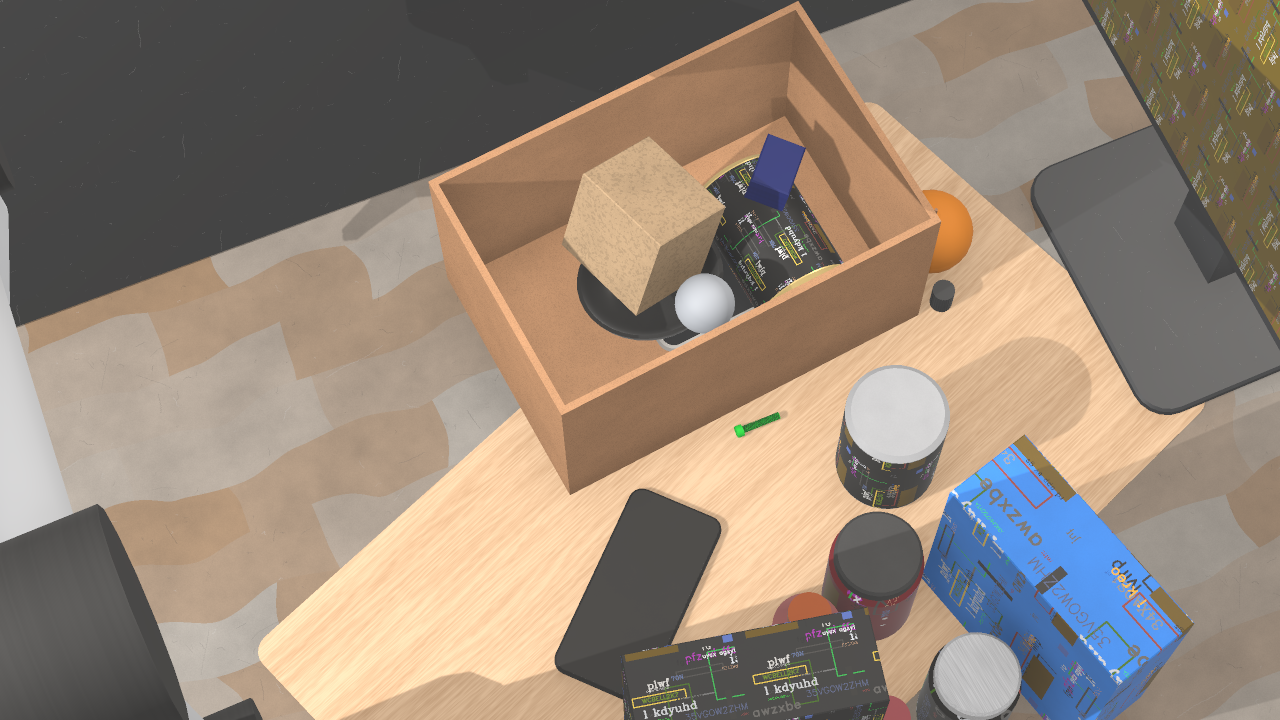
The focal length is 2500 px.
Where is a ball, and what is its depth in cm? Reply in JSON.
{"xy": [704, 303], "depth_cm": 176.0}
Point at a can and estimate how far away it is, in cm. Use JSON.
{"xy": [891, 436], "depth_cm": 175.2}
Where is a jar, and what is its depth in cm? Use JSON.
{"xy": [971, 680], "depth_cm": 168.4}
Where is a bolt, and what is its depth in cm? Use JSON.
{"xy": [755, 424], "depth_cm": 186.5}
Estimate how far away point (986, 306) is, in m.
1.907
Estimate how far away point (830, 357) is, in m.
1.885
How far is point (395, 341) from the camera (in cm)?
190.1
